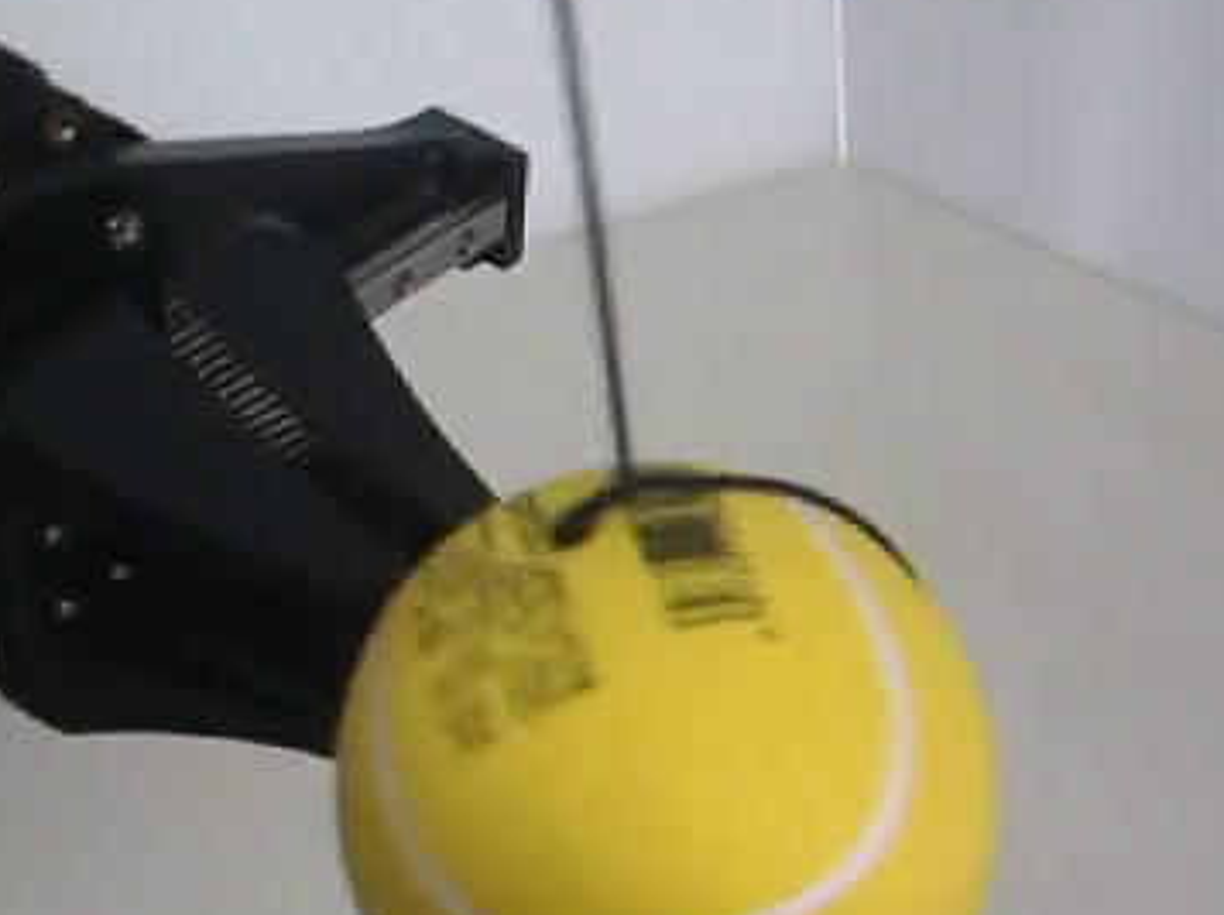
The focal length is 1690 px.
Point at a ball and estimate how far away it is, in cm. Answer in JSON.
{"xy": [666, 783], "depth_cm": 12.0}
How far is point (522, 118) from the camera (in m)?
0.903
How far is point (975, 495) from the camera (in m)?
0.664
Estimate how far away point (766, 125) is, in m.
0.982
